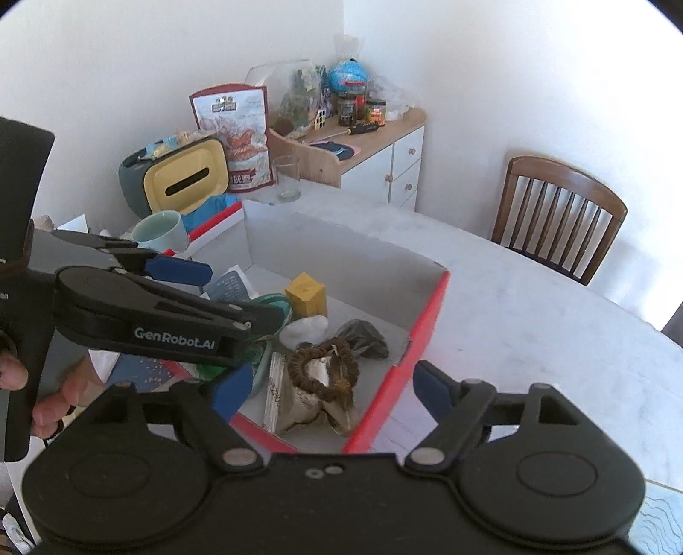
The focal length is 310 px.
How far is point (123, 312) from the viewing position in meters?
0.094

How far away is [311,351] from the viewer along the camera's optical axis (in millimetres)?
297

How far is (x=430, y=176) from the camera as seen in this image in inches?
44.47

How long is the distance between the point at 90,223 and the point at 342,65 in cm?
92.4

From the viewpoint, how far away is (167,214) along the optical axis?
1.478ft

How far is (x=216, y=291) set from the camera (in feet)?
1.110

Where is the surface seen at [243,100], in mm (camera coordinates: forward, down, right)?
(507, -360, -171)

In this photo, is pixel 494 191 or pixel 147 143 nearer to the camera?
pixel 147 143

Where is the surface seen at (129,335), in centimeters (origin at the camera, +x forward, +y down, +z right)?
(9.8, 1.6, -7.4)

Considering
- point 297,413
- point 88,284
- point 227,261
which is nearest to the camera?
point 88,284

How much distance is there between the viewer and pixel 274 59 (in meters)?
0.745

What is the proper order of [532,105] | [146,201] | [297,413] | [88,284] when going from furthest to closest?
[532,105], [146,201], [297,413], [88,284]

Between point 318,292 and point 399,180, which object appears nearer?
point 318,292

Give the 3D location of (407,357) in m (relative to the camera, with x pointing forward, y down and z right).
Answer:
(0.240, 0.051, 0.056)

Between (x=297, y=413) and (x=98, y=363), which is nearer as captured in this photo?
(x=297, y=413)

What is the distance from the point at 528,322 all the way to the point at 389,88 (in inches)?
36.30

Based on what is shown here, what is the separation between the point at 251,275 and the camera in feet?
1.471

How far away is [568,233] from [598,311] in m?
0.672

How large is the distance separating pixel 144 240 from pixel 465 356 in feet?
1.600

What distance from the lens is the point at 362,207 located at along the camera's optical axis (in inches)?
22.72

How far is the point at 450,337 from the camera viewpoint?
0.364 metres

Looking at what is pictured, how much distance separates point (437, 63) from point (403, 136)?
33.5cm

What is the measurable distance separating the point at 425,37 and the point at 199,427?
1.189 m
